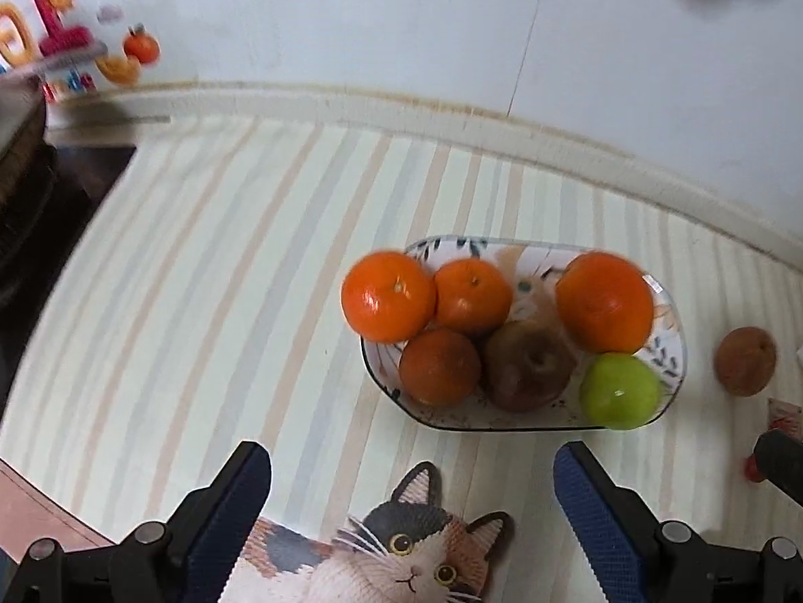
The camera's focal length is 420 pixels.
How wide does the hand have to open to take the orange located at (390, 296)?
6.3 centimeters

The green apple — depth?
25.8 centimeters

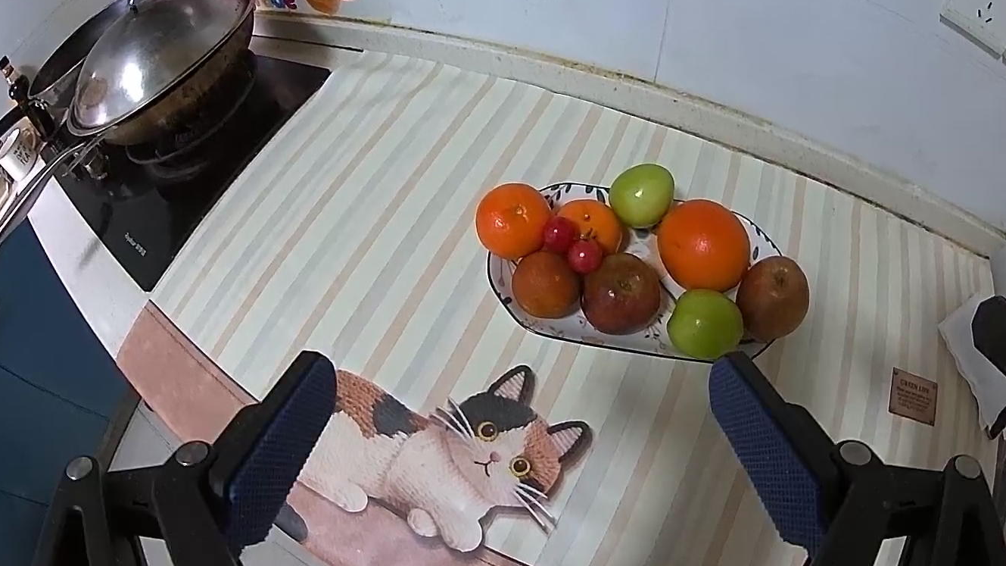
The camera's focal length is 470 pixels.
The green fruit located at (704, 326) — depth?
32.3 centimeters

